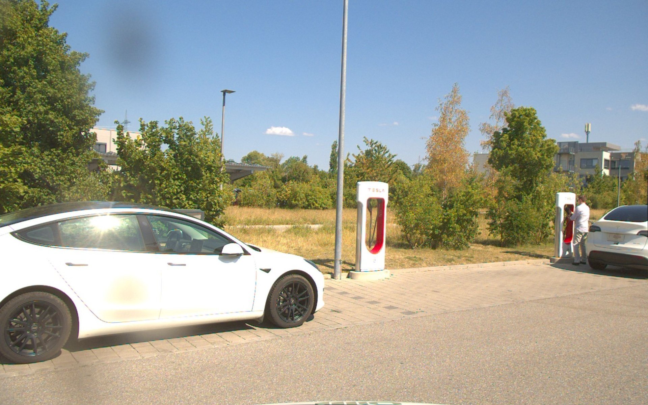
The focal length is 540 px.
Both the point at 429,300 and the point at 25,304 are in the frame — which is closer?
the point at 25,304

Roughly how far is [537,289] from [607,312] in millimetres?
2241

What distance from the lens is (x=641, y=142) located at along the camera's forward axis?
64.9 meters

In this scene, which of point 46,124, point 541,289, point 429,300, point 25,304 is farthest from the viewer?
point 46,124

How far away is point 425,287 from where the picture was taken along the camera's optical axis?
32.9ft

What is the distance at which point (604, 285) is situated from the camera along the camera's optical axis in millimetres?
11098

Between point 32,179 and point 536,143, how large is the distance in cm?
1962

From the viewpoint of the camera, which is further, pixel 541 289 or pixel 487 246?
pixel 487 246

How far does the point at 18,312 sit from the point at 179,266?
5.07ft

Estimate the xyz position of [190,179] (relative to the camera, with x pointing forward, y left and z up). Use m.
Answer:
(10.84, 2.76, 0.37)

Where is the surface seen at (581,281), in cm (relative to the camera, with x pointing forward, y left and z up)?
(1145, -531, -165)

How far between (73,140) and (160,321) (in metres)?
7.64

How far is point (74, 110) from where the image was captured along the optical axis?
11.9m

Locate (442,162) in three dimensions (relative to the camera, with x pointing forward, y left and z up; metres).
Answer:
(35.94, -7.46, 2.33)

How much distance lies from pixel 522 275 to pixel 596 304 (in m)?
3.13

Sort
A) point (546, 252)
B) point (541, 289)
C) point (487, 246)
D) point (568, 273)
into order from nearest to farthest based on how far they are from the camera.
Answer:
point (541, 289) → point (568, 273) → point (546, 252) → point (487, 246)

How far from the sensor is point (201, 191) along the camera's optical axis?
35.4 feet

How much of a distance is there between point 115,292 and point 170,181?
16.7 ft

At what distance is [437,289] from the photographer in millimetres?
9865

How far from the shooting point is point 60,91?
38.3ft

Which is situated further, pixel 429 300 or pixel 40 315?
pixel 429 300

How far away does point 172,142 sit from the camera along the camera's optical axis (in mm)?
11605

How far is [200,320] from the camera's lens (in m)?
6.07
